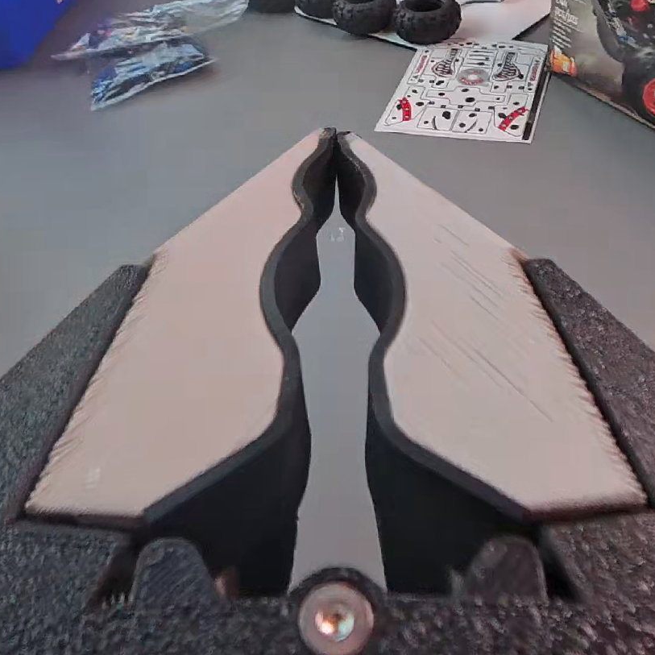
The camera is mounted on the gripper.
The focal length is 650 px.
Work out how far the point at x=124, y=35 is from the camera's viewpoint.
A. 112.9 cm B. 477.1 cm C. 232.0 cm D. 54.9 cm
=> D.
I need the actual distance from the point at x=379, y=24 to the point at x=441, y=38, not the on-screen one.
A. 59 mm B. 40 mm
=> A.
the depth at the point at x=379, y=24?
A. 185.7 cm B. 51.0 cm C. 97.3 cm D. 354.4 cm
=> B.
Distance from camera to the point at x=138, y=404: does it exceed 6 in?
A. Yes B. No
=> B.
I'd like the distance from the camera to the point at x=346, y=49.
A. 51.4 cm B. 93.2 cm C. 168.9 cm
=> A.
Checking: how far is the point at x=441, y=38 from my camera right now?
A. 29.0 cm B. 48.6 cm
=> B.
